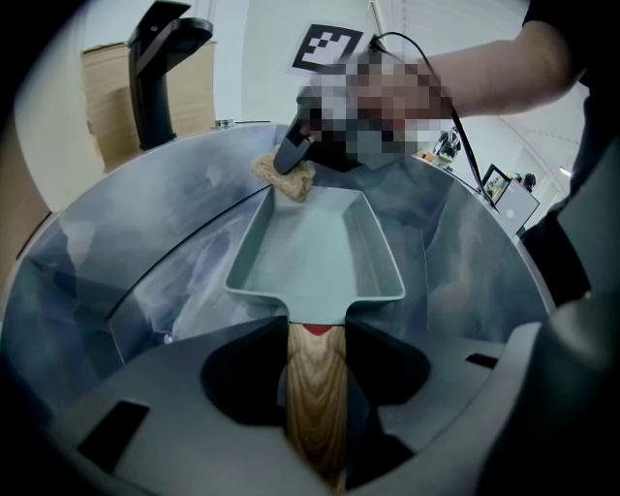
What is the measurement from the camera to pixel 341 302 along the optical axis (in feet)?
0.340

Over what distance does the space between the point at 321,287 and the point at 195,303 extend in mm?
138

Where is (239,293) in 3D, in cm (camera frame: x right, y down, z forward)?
(-6.0, 3.9, 10.9)

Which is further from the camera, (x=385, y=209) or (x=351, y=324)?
(x=385, y=209)

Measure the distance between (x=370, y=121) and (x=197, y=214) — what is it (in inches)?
9.92

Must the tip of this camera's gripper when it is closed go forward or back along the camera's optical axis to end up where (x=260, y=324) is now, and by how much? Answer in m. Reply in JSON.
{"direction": "back", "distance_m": 0.038}

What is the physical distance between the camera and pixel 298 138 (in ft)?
0.472

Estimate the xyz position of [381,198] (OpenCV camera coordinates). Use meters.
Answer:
(0.128, -0.089, 0.254)

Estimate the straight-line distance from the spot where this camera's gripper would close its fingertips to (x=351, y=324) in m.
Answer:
0.030

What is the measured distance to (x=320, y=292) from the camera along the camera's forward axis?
140mm

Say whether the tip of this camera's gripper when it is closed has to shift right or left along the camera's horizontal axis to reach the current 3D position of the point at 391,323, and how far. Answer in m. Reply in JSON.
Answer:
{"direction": "right", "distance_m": 0.074}

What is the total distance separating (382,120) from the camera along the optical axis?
0.105m

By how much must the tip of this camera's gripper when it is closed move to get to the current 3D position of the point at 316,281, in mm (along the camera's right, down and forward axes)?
(-5, -17, 35)

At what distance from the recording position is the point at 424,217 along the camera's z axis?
0.767ft

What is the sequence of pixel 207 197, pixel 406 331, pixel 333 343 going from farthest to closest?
pixel 207 197
pixel 406 331
pixel 333 343

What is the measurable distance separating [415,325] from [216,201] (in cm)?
32.4

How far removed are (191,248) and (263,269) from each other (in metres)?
0.130

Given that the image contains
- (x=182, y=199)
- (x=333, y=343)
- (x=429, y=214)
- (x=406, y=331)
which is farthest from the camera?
(x=429, y=214)

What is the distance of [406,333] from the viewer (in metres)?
0.123

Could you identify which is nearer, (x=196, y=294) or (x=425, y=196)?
(x=196, y=294)

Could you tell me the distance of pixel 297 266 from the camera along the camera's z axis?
0.497 feet

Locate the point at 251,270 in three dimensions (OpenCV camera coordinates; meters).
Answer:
(-0.064, 0.027, 0.143)

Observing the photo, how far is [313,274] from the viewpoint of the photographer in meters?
0.148

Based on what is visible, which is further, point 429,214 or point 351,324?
point 429,214

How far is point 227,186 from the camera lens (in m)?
0.216

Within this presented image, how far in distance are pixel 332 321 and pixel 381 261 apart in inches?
3.30

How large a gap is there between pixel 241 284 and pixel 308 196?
177 millimetres
